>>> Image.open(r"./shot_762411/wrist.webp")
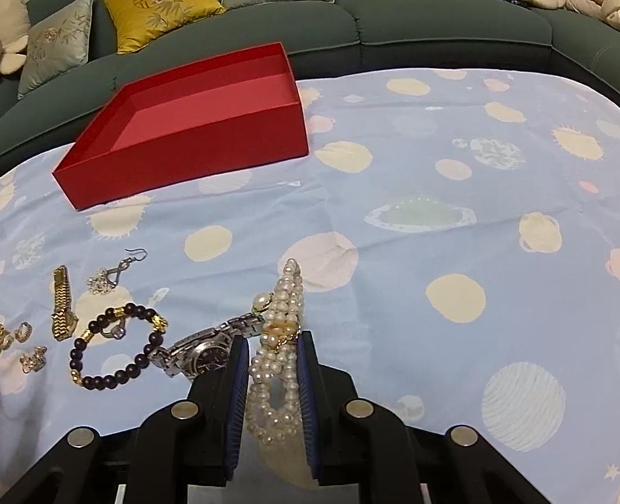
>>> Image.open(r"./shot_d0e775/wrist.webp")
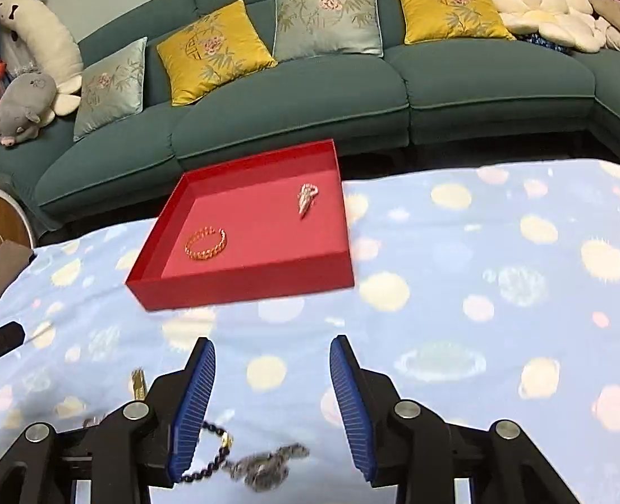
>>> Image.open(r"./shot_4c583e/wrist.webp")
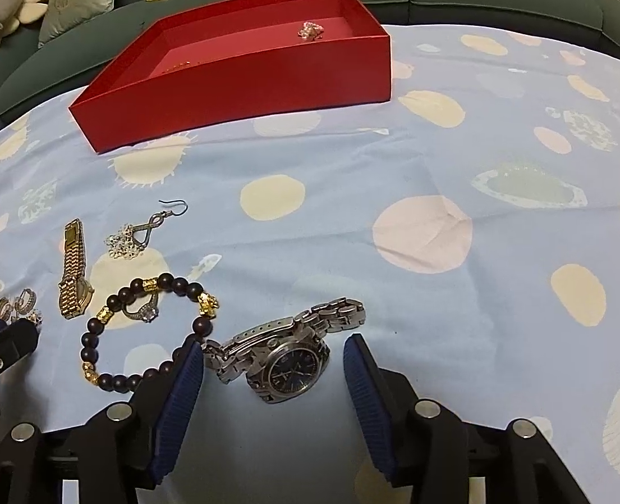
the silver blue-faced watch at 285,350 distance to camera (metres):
0.114
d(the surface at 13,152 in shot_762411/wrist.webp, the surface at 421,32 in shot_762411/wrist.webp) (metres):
1.358
